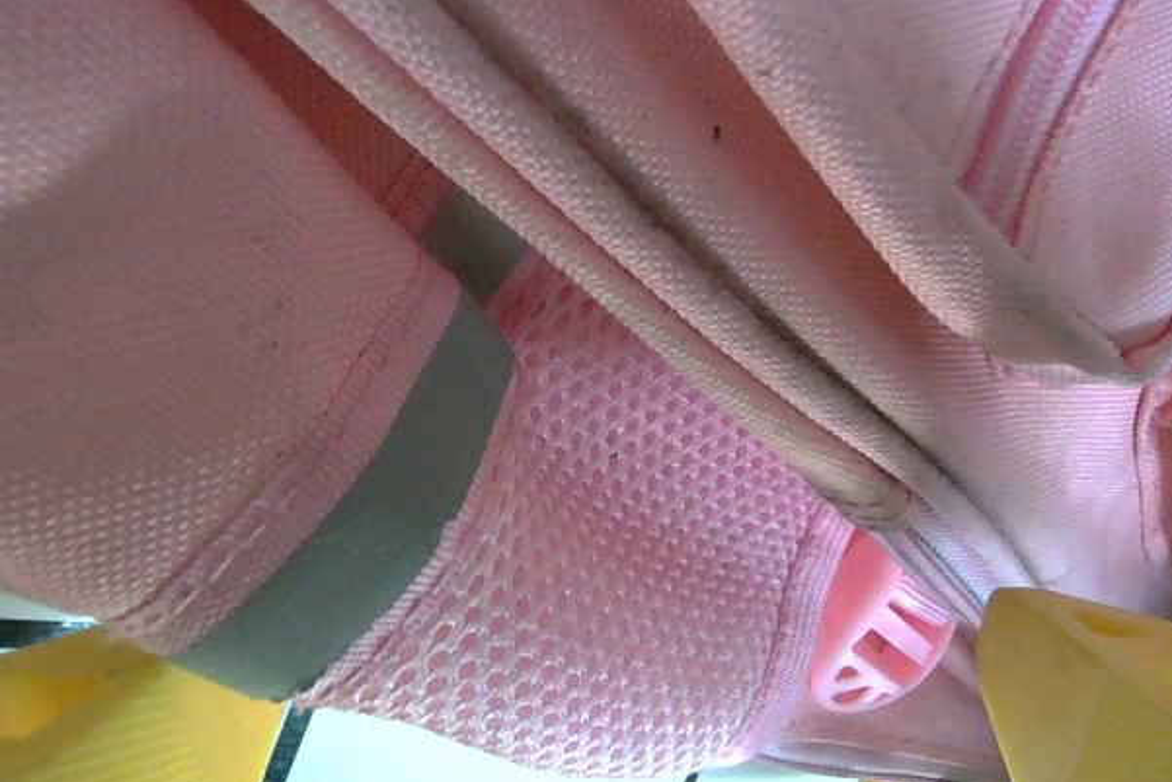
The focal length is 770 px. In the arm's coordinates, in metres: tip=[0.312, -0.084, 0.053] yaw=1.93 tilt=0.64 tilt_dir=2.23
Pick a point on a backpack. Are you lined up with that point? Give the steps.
Backpack: at (197, 264)
Where the gripper would land if it went straight down: (632, 626)
Gap right in the picture ~ -0.041 m
Gap up in the picture ~ 0.048 m
Picture right, in the arm's axes = (cos(yaw), sin(yaw)) = (cos(1.93), sin(1.93)) = (-0.352, 0.936)
Picture up, in the arm's axes = (-sin(yaw), cos(yaw)) = (-0.936, -0.352)
Move = gap right * picture right + gap up * picture up = -0.041 * (-0.352, 0.936) + 0.048 * (-0.936, -0.352) = (-0.030, -0.055) m
Goal = tip + move = (0.312, -0.084) + (-0.030, -0.055) = (0.282, -0.139) m
Distance to move = sqrt((-0.030)**2 + (-0.055)**2) = 0.063 m
Lined up (within 0.02 m)? 0.063 >= 0.02, so no
